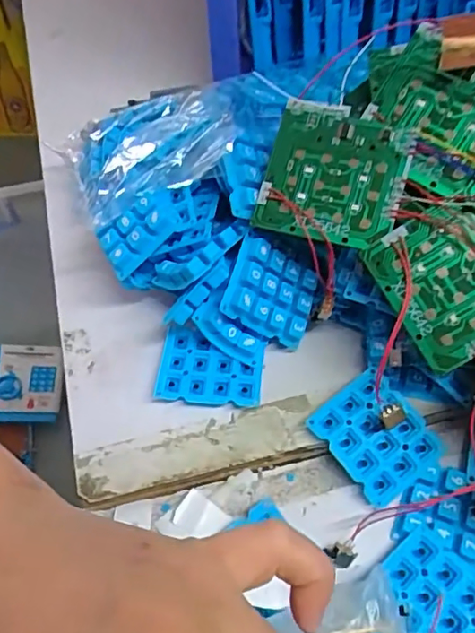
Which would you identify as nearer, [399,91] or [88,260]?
[399,91]

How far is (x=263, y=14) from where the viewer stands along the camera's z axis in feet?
1.457

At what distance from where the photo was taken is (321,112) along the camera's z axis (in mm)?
310

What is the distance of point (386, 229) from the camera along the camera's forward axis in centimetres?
29.0

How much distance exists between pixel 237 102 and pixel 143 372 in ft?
0.613

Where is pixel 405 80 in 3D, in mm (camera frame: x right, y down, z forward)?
(89, -125, 305)

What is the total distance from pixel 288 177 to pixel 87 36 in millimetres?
461

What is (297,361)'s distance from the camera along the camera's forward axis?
0.340 m

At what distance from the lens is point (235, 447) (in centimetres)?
30.7

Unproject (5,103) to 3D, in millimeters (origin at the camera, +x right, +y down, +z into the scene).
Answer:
(-580, -533, 1418)

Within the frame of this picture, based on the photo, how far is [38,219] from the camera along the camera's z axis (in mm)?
928

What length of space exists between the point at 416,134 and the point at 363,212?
0.049m

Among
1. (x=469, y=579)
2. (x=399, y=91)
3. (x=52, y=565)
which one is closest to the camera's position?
(x=52, y=565)

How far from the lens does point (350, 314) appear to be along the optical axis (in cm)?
34.4

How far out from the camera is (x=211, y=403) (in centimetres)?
32.0

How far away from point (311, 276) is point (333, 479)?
4.59 inches

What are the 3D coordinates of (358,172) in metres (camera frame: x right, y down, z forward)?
(0.063, -0.075, 0.300)

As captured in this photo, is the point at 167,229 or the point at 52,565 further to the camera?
the point at 167,229

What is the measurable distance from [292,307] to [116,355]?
0.111 m

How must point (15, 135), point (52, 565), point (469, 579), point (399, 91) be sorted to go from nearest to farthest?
point (52, 565), point (469, 579), point (399, 91), point (15, 135)

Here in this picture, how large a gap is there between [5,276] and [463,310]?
36.56 inches

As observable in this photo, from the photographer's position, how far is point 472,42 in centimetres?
28.8
